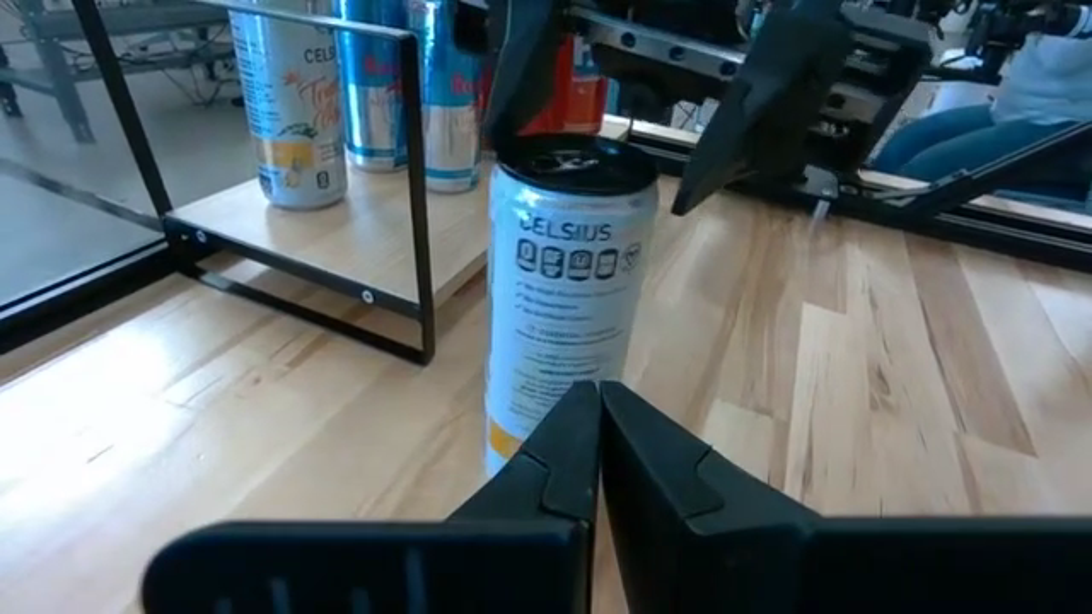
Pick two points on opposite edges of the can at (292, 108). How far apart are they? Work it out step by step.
Physical size ≈ 5.7 cm
Edges: (246, 114), (340, 102)
Apparent size = √((340 − 246)² + (114 − 102)²) = 95 px
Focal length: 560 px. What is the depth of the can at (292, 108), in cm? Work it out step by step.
Distance from the camera = focal length × physical size / apparent size = 560 × 5.7 / 95 = 33.6 cm
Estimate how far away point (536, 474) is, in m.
0.07
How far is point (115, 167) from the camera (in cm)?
246.7
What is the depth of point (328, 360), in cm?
31.9
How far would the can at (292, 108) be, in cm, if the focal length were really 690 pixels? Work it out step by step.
Distance from the camera = focal length × physical size / apparent size = 690 × 5.7 / 95 = 41.4 cm
